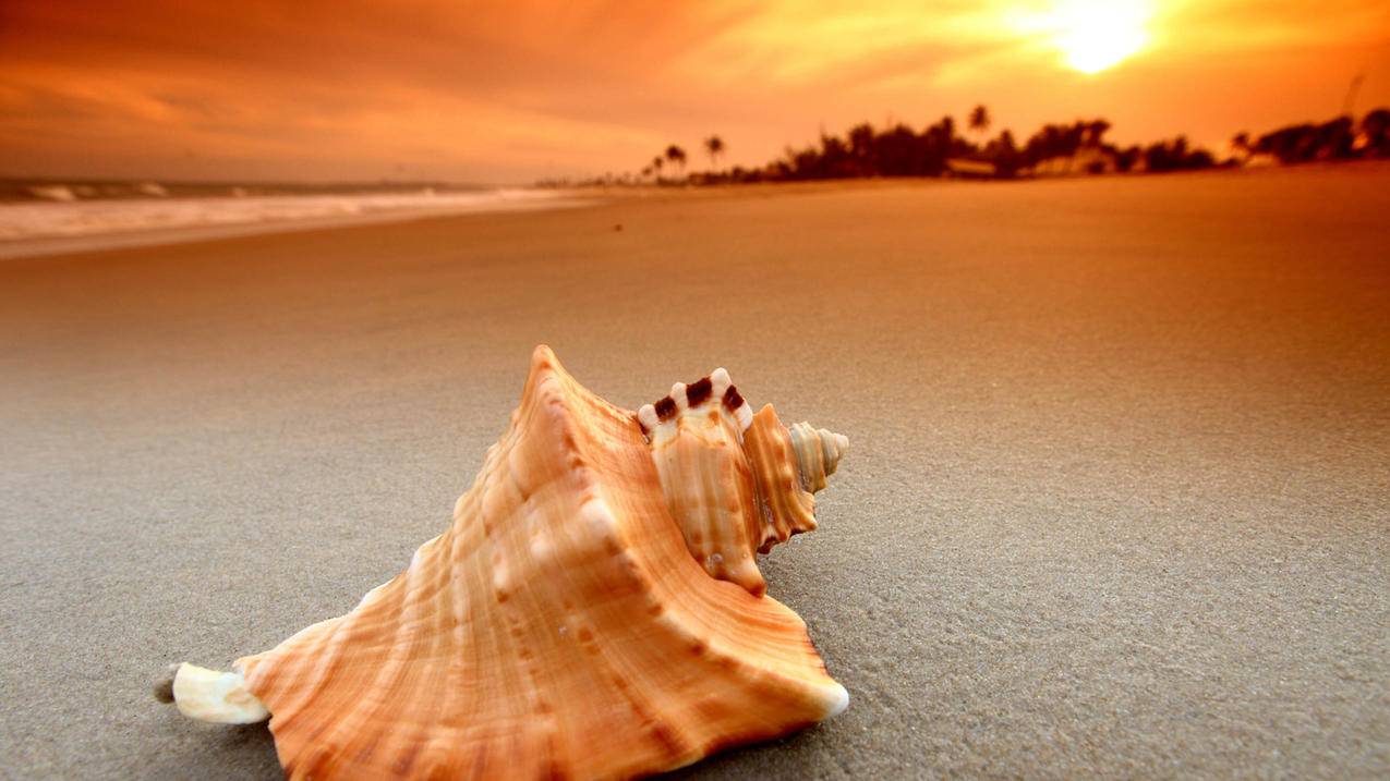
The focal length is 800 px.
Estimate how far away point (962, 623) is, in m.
0.190
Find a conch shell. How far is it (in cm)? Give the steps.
Location: (734, 474)
Opposite edges: (676, 386), (782, 540)
Apparent size = sqrt((782 - 676)^2 + (540 - 386)^2) = 187 px
Actual size ≈ 4.3 cm
Distance from the camera = focal length * actual size / apparent size = 800 * 4.3 / 187 = 18.4 cm
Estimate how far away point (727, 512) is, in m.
0.174
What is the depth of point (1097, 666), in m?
0.174
